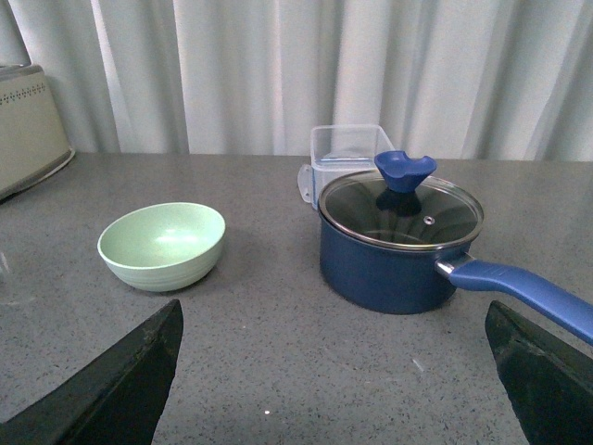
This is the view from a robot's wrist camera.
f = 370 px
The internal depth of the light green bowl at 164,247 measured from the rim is 4.3 centimeters.
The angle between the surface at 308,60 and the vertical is 3 degrees.
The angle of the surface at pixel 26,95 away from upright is 0 degrees.
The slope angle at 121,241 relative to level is 61 degrees.
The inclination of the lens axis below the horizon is 30 degrees.
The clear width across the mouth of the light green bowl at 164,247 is 12.7 centimeters.
